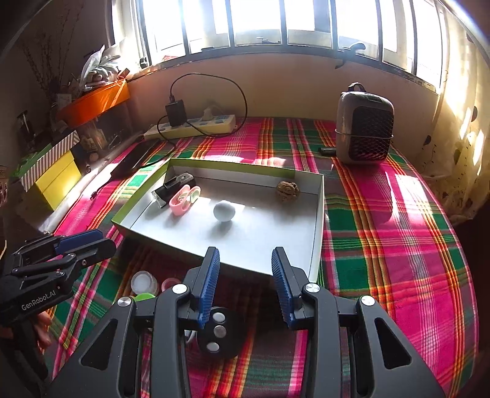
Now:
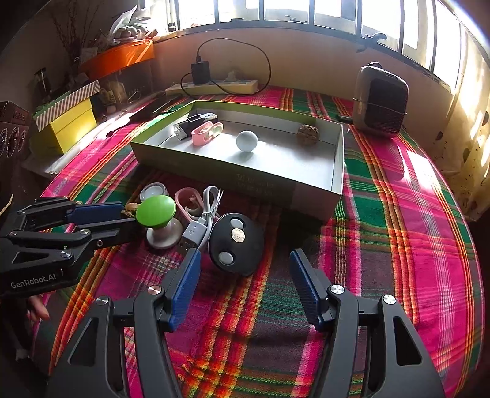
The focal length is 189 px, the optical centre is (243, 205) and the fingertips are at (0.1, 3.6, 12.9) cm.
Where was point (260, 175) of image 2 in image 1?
[237, 269]
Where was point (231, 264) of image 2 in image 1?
[217, 351]
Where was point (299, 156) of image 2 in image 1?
[278, 220]
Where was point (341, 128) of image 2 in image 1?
[322, 178]
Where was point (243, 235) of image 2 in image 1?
[224, 331]
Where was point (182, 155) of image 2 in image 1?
[162, 244]
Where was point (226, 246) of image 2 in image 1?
[212, 339]
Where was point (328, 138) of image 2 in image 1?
[309, 190]
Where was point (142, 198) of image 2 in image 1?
[133, 287]
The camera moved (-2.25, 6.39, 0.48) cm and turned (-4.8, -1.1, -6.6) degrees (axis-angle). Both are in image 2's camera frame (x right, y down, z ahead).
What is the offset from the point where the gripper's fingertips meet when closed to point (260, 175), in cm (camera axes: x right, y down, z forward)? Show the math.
In image 1: (237, 269)
Lens distortion: small
With the camera's turn undone = (237, 269) rotated by (4.8, 1.1, 6.6) degrees = (234, 251)
Shift in y = 251 - 175 = 76 px
Pixels from centre = 251 - 205 = 46 px
Depth = (focal length × move down - pixels from centre × move ahead) / shift = (189 × 6.39 - 46 × 0.48) / 76 = (1207.71 - 22.08) / 76 = 1185.63 / 76 = 15.6 cm
Right of the camera = (x - centre x) × depth / focal length = (260 - 243) × 15.6 / 189 = 1.4 cm
Down from the camera = (y - centre y) × depth / focal length = (175 - 205) × 15.6 / 189 = -2.5 cm
Offset = (right, down, depth) - fingertips = (1.4, -2.5, 15.6) - (0.1, 3.6, 12.9) = (1.3, -6.1, 2.7) cm
Between the fingers? no
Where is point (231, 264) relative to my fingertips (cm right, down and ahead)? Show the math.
In image 1: (217, 351)
Lens distortion: too large to triangulate
Estimated depth ≈ 12.1 cm
Right of the camera = (x - centre x) × depth / focal length = (231 - 243) × 12.1 / 189 = -0.8 cm
Down from the camera = (y - centre y) × depth / focal length = (264 - 205) × 12.1 / 189 = 3.8 cm
Offset = (right, down, depth) - fingertips = (-0.8, 3.8, 12.1) - (0.1, 3.6, 12.9) = (-0.9, 0.2, -0.8) cm
Between the fingers? yes
